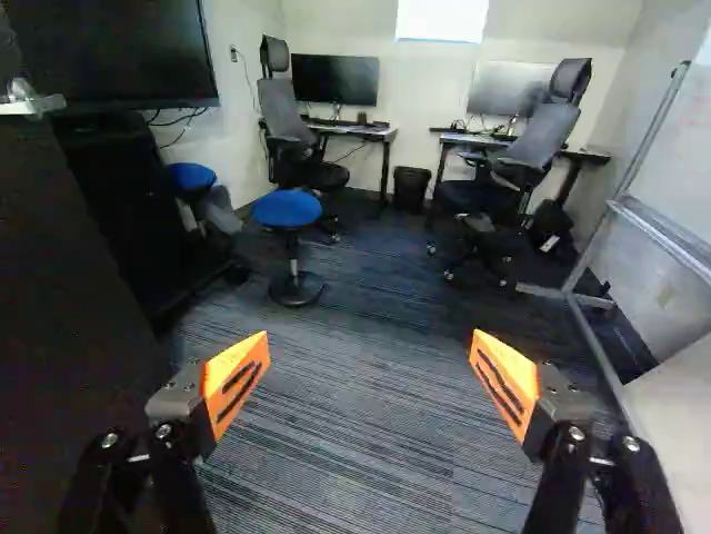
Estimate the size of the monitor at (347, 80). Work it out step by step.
Physical size ≈ 82.1 cm
Opposite edges: (292, 78), (378, 82)
Size in pixels = √((378 − 292)² + (82 − 78)²) = 86 px
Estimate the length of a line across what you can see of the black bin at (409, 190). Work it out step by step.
Physical size ≈ 31.2 cm
Opposite edges: (394, 188), (424, 192)
Size in pixels = √((424 − 394)² + (192 − 188)²) = 30 px
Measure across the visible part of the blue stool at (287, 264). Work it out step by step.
Physical size ≈ 61.1 cm
Opposite edges: (286, 190), (289, 306)
Size in pixels = √((289 − 286)² + (306 − 190)²) = 116 px
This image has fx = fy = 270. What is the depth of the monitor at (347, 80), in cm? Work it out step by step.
Depth = focal length × physical size ÷ size in pixels = 270 × 82.1 ÷ 86 = 257.8 cm
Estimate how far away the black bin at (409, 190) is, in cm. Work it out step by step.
Depth = focal length × physical size ÷ size in pixels = 270 × 31.2 ÷ 30 = 280.8 cm
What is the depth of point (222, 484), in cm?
82.5
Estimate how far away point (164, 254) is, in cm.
129.3
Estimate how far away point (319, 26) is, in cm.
239.1
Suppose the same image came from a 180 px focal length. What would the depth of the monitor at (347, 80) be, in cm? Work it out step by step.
Depth = focal length × physical size ÷ size in pixels = 180 × 82.1 ÷ 86 = 171.8 cm
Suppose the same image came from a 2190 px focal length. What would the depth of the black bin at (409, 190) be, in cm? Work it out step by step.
Depth = focal length × physical size ÷ size in pixels = 2190 × 31.2 ÷ 30 = 2277.6 cm
